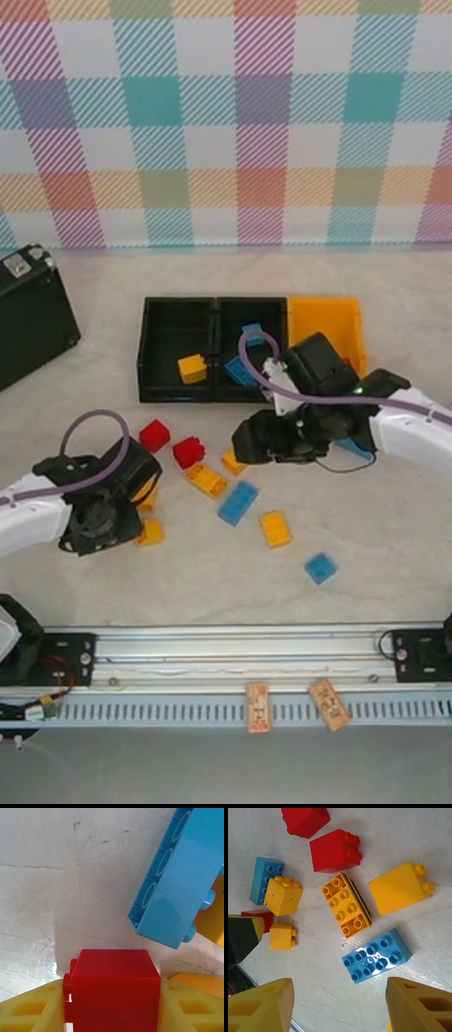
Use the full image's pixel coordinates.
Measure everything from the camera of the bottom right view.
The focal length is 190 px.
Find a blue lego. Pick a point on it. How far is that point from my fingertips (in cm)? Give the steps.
Where the fingertips would meet: pixel (339, 988), depth ≈ 9.3 cm
Blue lego: pixel (377, 954), depth ≈ 18.3 cm
Forward = object depth − fingertip depth = 18.3 − 9.3 = 9.0 cm
Right of the fingertips ≈ 3.8 cm
Down from the fingertips ≈ 0.2 cm
Distance = √(forward² + right² + down²) = √(9.0² + 3.8² + 0.2²) = 9.8 cm
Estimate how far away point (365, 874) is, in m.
0.20
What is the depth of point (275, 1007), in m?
0.07
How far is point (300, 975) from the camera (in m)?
0.28
